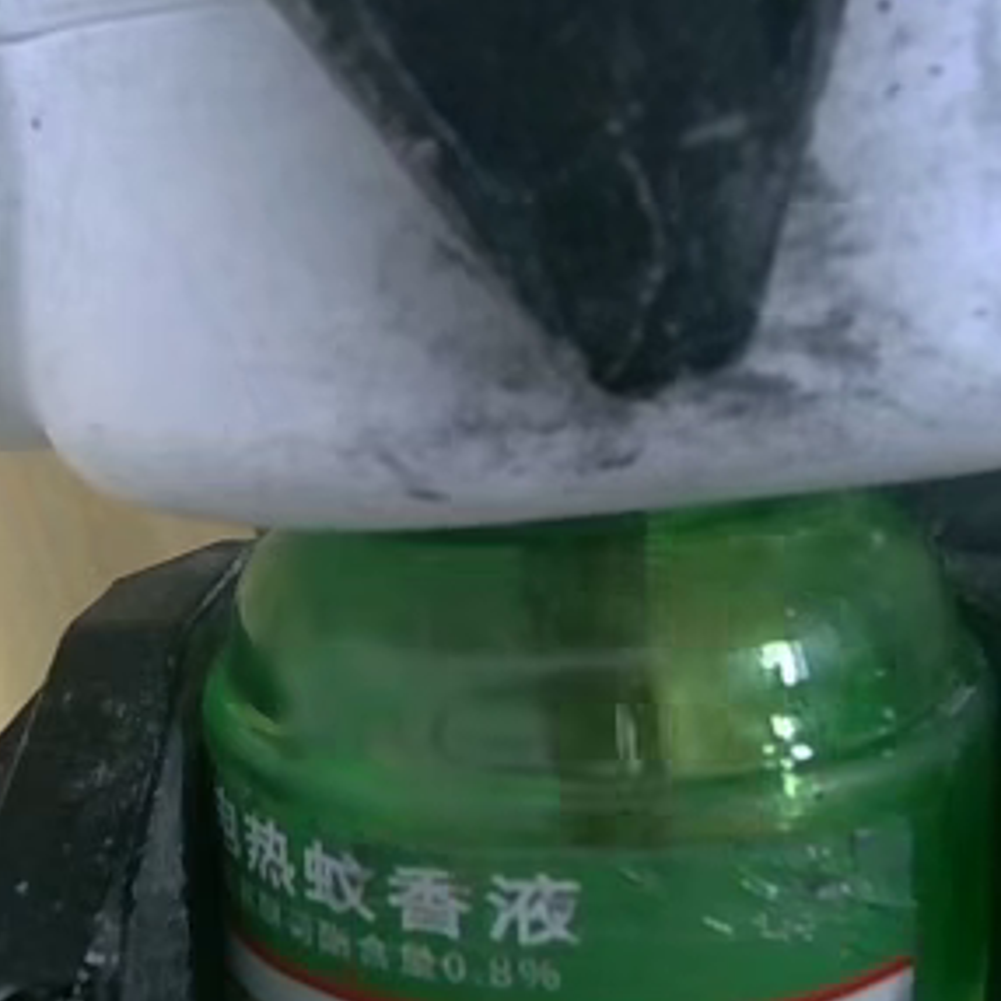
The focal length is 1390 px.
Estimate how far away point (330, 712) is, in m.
0.066
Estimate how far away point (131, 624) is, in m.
0.077
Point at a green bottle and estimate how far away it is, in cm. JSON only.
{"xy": [607, 810], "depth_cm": 6.1}
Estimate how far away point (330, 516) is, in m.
0.058
